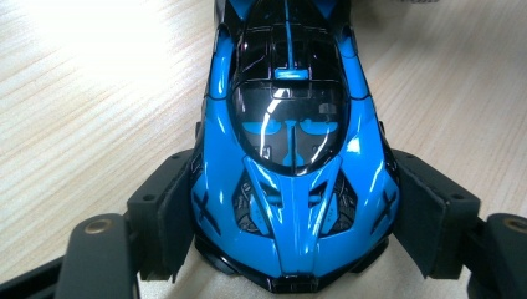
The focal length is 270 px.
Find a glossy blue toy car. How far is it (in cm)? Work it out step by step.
Location: (295, 181)
Endpoints: (195, 146), (388, 146)
Size in the image = 388 − 195 = 193 px
Real size ≈ 5.9 cm
Distance = focal length × real size ÷ size in the image = 270 × 5.9 ÷ 193 = 8.3 cm
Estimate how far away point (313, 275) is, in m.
0.072
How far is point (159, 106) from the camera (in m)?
0.130
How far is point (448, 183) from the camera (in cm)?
6.7
